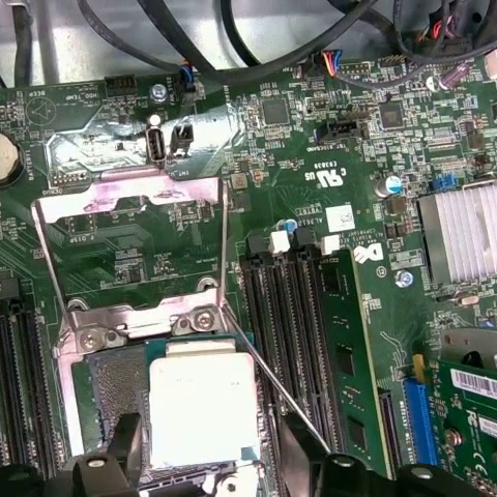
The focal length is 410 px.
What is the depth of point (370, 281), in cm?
19.1
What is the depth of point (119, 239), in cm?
17.4
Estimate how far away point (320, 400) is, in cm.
17.9
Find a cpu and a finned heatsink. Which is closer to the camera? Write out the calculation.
Cpu: pixel (203, 405), depth ≈ 16.6 cm
Finned heatsink: pixel (472, 238), depth ≈ 18.7 cm
Comparison: 16.6 < 18.7
Answer: cpu
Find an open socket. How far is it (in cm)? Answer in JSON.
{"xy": [116, 388], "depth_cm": 16.7}
